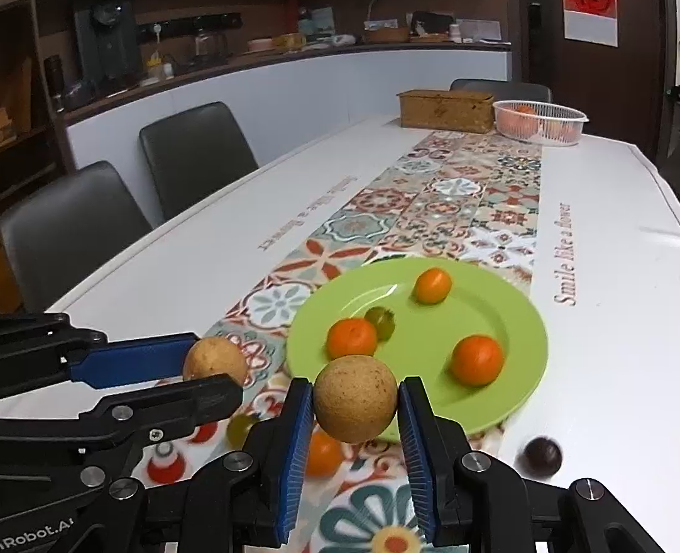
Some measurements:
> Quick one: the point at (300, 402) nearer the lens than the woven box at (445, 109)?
Yes
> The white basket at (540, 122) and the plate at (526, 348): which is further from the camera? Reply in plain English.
That would be the white basket.
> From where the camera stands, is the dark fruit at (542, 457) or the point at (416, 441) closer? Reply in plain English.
The point at (416, 441), it seems.
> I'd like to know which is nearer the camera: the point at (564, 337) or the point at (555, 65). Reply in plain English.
The nearer one is the point at (564, 337).
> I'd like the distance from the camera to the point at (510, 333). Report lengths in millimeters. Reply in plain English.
It's 305 millimeters away.
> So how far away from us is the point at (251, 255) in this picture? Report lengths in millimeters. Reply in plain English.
Estimated at 501 millimeters.
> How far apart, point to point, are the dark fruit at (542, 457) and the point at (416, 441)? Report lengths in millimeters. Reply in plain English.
I'd say 176 millimeters.
